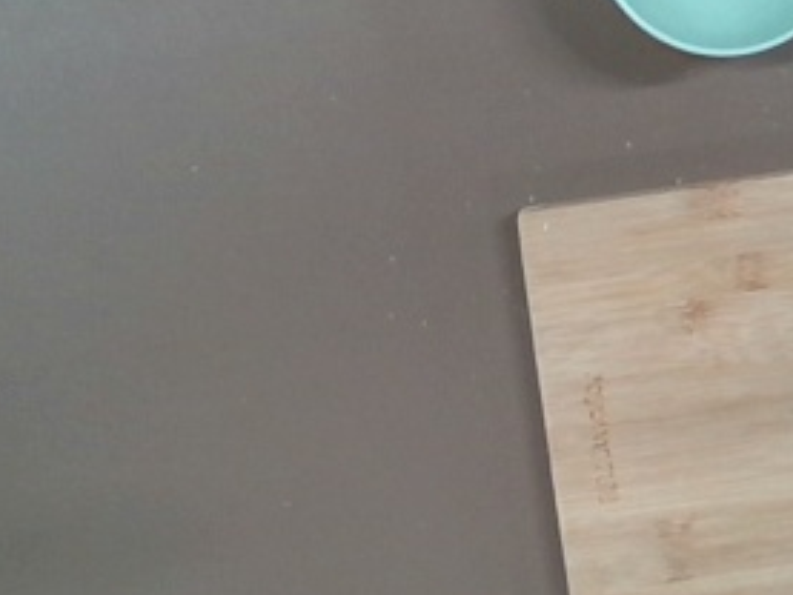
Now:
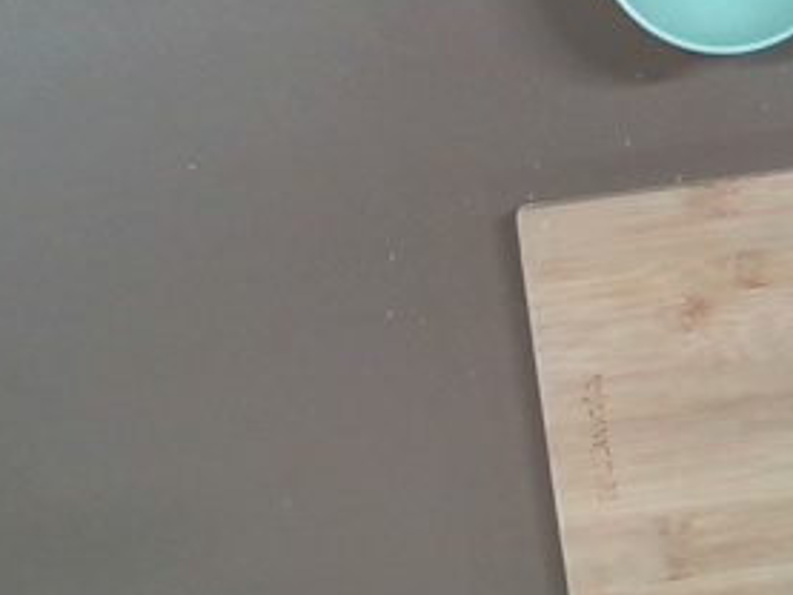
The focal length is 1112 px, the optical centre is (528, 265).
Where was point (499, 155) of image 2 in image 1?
[500, 158]
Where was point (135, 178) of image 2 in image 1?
[137, 180]
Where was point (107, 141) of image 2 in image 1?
[109, 143]
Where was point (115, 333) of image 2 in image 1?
[117, 335]
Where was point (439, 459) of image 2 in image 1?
[440, 460]
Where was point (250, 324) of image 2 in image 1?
[251, 326]
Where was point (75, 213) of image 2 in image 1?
[77, 215]
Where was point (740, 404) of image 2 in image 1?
[740, 406]
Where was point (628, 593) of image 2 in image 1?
out of view
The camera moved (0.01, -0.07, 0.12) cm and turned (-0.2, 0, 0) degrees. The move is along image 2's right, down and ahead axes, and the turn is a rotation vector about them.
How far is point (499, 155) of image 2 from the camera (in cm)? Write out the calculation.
Match in image 1: (500, 158)
Lens distortion: small
Corrected for the turn = (500, 158) rotated by (0.2, 0, 0) degrees = (500, 154)
Parallax in x = 500 - 499 = 1 px, too small to triangulate
Estimated depth ~ 54.7 cm
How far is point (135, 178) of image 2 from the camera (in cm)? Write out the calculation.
Match in image 1: (137, 180)
Lens distortion: small
Corrected for the turn = (137, 180) rotated by (0.2, 0, 0) degrees = (137, 176)
Parallax in x = 137 - 135 = 2 px, too small to triangulate
Estimated depth ~ 54.6 cm
